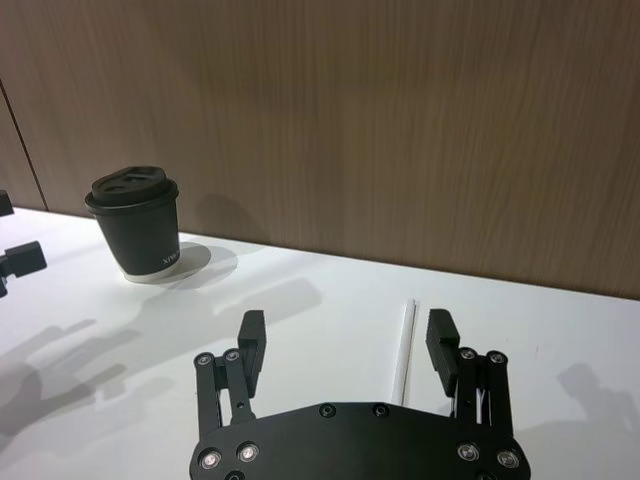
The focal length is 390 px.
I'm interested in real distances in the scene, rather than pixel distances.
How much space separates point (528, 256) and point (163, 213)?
1.217 feet

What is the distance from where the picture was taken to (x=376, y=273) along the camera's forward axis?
433 millimetres

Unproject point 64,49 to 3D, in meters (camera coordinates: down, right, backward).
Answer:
(-0.225, -0.303, -0.458)

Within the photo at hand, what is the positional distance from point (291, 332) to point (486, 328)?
0.176m

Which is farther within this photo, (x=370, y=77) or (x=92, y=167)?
(x=92, y=167)

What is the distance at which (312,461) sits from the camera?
0.335ft

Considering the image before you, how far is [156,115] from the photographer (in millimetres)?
459

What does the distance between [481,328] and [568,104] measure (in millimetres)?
204

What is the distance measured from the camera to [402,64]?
13.76 inches

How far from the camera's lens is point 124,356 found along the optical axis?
32.7cm

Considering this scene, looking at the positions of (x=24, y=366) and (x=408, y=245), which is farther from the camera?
(x=408, y=245)

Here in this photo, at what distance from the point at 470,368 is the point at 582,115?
0.930 feet

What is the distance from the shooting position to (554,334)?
1.135 ft

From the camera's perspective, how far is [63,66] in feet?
1.542

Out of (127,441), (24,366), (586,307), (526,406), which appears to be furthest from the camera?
(586,307)

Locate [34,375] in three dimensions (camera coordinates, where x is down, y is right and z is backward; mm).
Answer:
(109, -230, -312)

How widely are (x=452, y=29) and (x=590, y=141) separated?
0.150 m

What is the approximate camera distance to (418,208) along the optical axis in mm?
408

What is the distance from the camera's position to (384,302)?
1.276 feet

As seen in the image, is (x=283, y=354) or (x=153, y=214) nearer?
(x=283, y=354)

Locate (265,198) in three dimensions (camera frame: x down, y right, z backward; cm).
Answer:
(-4.9, -6.6, -46.5)

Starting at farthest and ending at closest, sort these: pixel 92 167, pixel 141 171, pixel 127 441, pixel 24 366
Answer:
pixel 92 167 > pixel 141 171 > pixel 24 366 > pixel 127 441

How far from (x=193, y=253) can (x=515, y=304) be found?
1.184ft
